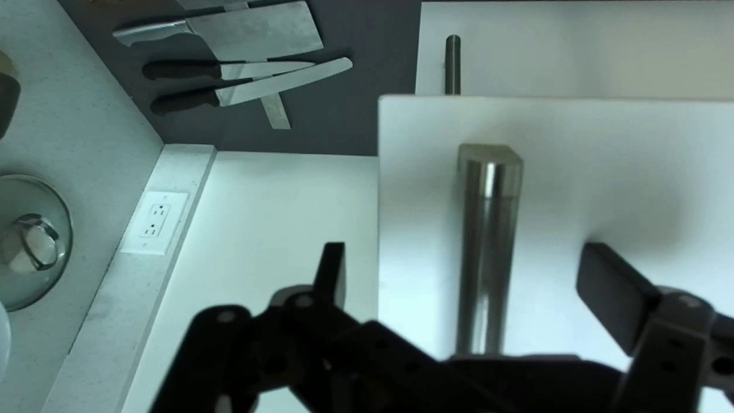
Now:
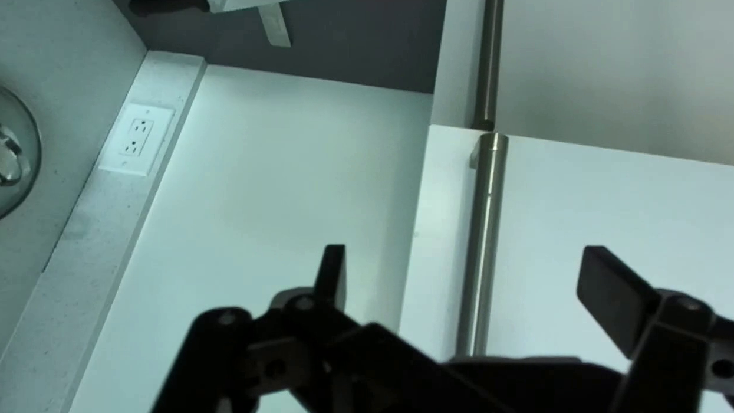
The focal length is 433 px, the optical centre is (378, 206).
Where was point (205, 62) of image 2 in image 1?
[215, 149]
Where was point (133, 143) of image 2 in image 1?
[152, 226]
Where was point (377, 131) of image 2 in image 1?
[373, 195]
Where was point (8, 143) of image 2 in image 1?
[47, 230]
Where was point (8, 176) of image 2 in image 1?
[44, 261]
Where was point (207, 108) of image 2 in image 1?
[218, 189]
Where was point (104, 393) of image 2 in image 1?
out of view
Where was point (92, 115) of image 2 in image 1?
[116, 204]
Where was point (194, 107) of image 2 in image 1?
[207, 189]
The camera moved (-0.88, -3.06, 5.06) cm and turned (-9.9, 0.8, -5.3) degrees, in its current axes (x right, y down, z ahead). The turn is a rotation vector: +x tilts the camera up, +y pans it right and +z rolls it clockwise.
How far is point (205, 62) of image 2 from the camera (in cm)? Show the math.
In image 1: (215, 149)
Lens distortion: small
Corrected for the turn = (215, 149) rotated by (9.9, -0.8, 5.3) degrees = (211, 54)
Disparity in y = 54 - 62 = -8 px, too small to triangulate
Depth ≈ 75.2 cm
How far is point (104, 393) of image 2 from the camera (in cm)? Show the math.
In image 1: out of view, so can't triangulate
Depth ≈ 57.3 cm
